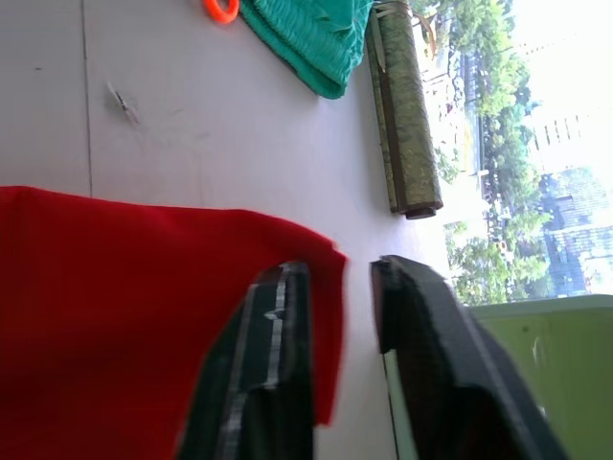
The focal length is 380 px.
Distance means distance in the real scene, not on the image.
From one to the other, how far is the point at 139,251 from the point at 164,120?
2.88 inches

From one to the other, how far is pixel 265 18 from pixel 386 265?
0.638 feet

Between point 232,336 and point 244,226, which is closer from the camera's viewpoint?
point 232,336

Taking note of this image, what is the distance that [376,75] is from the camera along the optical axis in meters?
0.417

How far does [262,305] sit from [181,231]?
0.046 m

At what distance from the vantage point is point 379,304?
0.284 feet

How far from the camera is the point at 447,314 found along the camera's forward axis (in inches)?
2.67

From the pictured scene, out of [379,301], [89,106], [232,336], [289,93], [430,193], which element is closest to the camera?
[232,336]

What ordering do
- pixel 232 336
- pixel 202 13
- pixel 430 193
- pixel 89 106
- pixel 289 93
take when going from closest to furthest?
pixel 232 336 → pixel 89 106 → pixel 202 13 → pixel 289 93 → pixel 430 193

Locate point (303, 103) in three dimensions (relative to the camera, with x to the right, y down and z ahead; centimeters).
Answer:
(-0.3, -9.0, 27.1)

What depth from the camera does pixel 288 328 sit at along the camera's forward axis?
2.66 inches

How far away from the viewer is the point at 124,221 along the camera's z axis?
10.0cm

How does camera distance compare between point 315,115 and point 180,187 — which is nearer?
point 180,187

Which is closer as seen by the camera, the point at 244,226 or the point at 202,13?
the point at 244,226

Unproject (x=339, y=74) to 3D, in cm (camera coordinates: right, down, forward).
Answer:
(2.4, -11.4, 27.7)

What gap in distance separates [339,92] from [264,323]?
256mm

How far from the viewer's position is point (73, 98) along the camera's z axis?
0.117 m

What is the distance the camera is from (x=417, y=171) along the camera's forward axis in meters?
0.391

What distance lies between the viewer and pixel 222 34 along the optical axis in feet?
0.648

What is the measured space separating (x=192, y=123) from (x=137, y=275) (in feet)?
0.299

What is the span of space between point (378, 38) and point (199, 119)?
32.6cm

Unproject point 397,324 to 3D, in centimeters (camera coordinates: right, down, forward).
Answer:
(2.0, 2.2, 8.4)

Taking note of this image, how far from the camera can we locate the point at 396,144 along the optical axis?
1.320 feet
